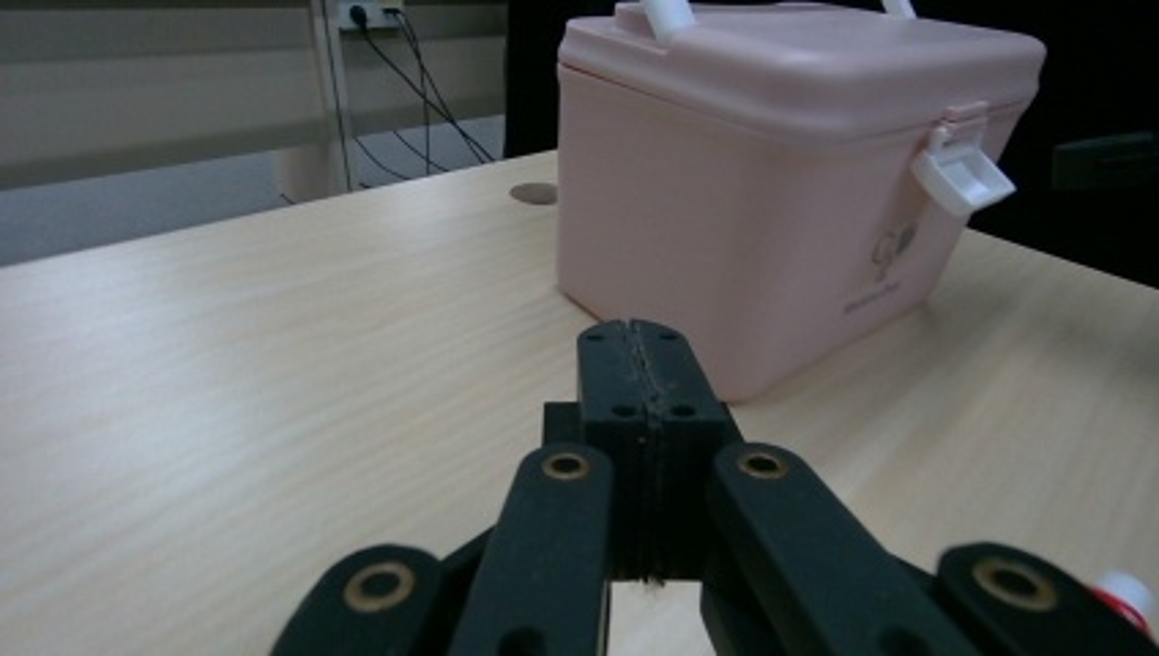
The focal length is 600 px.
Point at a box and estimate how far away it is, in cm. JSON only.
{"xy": [783, 143], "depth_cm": 21.8}
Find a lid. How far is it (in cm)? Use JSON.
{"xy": [810, 72], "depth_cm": 20.9}
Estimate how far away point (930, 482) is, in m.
0.25
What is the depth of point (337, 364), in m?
0.29
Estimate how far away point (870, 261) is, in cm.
29.0
